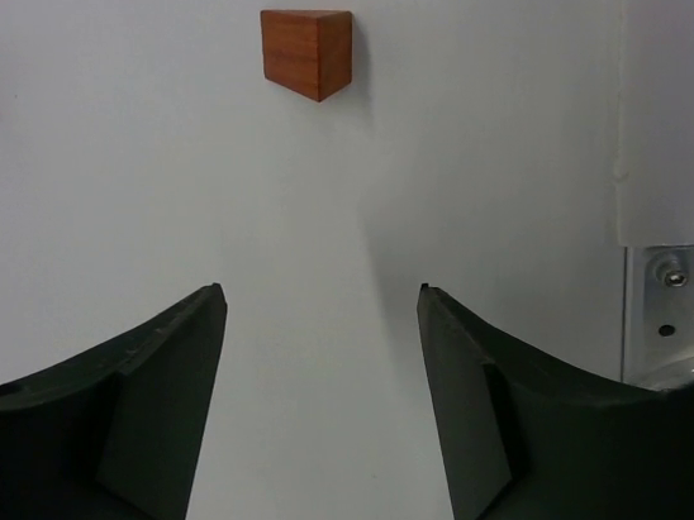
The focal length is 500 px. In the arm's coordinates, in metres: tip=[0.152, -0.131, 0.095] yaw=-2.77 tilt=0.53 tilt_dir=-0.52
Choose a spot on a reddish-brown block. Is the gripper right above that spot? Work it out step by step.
Reddish-brown block: at (307, 43)
Spot straight below the gripper: (398, 187)
Gap right in the picture ≈ -0.029 m
Gap up in the picture ≈ 0.066 m
Picture right, in the arm's axes = (cos(yaw), sin(yaw)) = (cos(-2.77), sin(-2.77)) = (-0.932, -0.363)
Picture up, in the arm's axes = (-sin(yaw), cos(yaw)) = (0.363, -0.932)
Move = gap right · picture right + gap up · picture up = -0.029 · (-0.932, -0.363) + 0.066 · (0.363, -0.932) = (0.051, -0.051) m
Goal = tip + move = (0.152, -0.131) + (0.051, -0.051) = (0.203, -0.182) m
Distance to move = √(0.051² + (-0.051)²) = 0.072 m
Lined up (within 0.02 m)? 0.072 ≥ 0.02, so no
